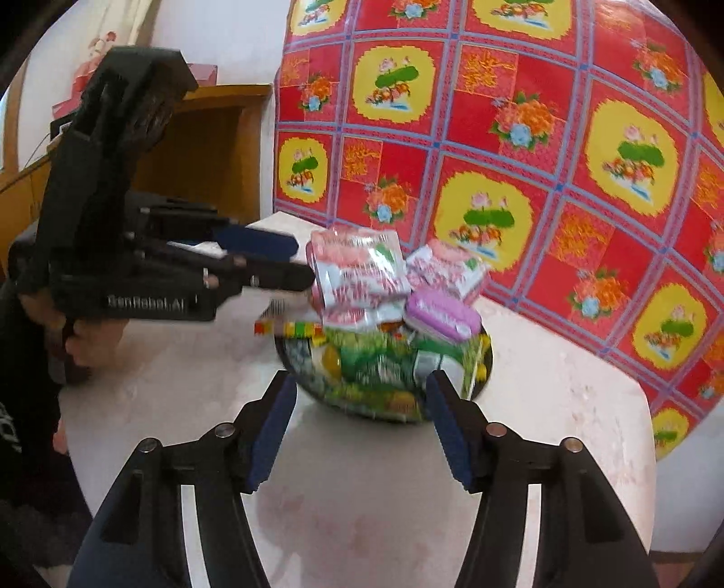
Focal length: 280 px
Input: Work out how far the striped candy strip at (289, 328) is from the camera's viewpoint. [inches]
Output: 8 inches
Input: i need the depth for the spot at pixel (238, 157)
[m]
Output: 0.43 meters
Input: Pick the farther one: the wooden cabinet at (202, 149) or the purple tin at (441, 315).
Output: the wooden cabinet
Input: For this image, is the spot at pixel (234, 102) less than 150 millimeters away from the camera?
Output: no
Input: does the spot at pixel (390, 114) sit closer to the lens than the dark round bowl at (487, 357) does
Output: no
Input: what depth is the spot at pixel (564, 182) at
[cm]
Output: 21 centimeters
